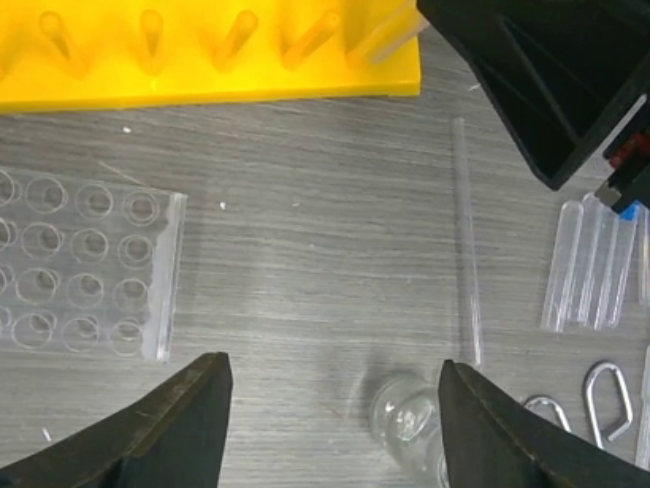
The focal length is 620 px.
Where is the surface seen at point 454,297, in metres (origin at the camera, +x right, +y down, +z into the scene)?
(0.073, 0.030, 0.347)

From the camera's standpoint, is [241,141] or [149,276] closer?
[149,276]

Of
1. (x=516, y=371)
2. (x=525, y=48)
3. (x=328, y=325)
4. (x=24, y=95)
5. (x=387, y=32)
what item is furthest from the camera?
(x=516, y=371)

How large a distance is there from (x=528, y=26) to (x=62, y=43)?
18.3 centimetres

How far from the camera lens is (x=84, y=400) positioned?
0.970 ft

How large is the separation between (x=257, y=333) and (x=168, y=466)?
0.221 metres

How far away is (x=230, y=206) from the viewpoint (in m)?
0.311

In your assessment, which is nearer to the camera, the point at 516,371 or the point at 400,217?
the point at 400,217

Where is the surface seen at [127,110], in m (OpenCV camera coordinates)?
(-0.091, -0.062, 0.297)

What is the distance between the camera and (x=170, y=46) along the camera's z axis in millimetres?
287

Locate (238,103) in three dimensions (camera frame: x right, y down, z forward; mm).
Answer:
(-42, -68, 311)

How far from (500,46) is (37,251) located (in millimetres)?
212

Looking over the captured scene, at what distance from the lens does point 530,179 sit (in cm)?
35.6

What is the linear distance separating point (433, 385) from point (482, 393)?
22.7 centimetres

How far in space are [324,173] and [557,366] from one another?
0.184 metres

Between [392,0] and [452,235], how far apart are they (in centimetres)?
12.4

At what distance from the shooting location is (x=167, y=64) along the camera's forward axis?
0.942 feet

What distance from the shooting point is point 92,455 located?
8.4cm

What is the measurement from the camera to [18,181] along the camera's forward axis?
27.9 cm

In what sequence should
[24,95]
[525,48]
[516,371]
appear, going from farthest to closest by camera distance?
[516,371]
[24,95]
[525,48]

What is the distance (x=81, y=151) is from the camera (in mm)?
292

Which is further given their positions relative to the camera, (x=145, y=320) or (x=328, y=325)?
(x=328, y=325)

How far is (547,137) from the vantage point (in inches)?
7.73
